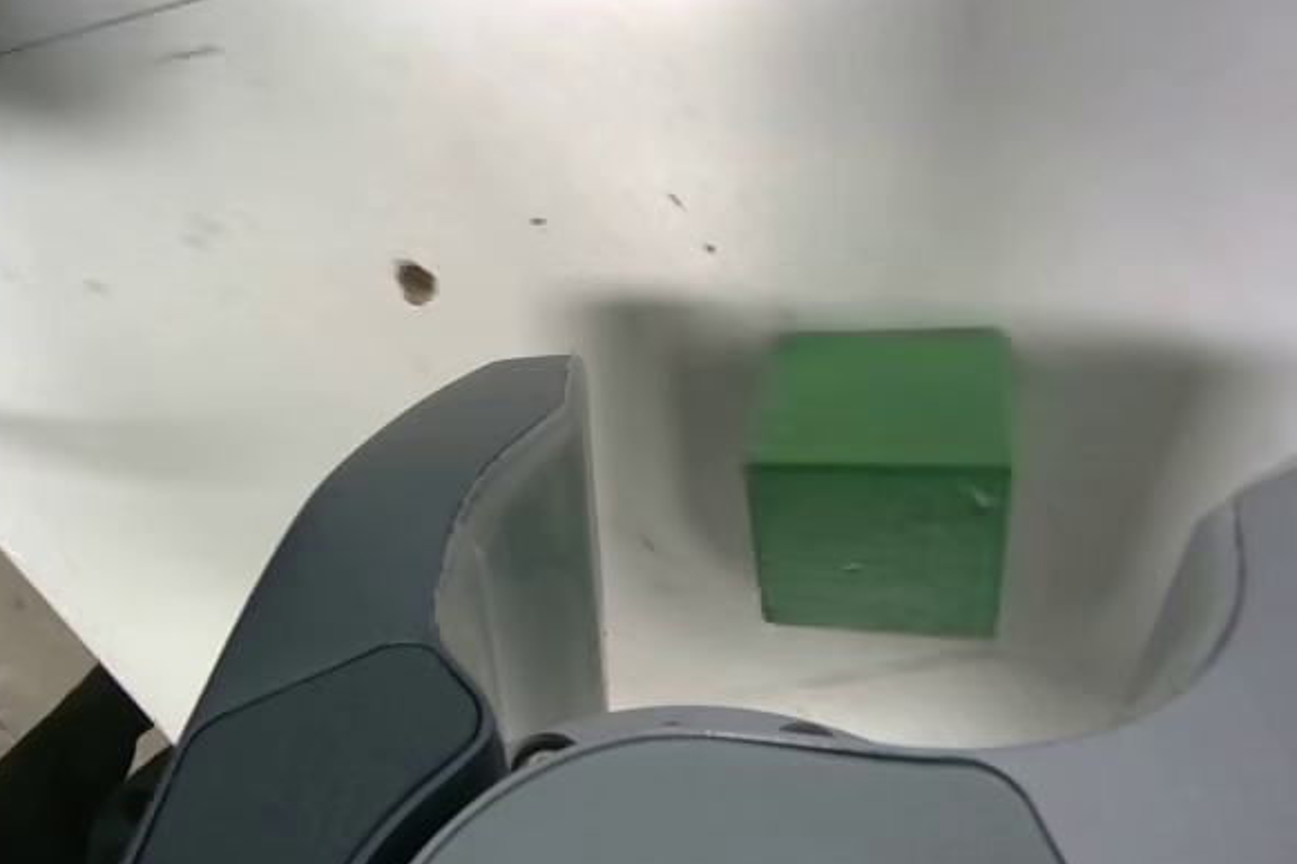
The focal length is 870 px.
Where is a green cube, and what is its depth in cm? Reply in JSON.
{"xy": [878, 456], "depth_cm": 13.5}
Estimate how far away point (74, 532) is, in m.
0.301
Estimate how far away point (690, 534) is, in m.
0.211
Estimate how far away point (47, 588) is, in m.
0.334
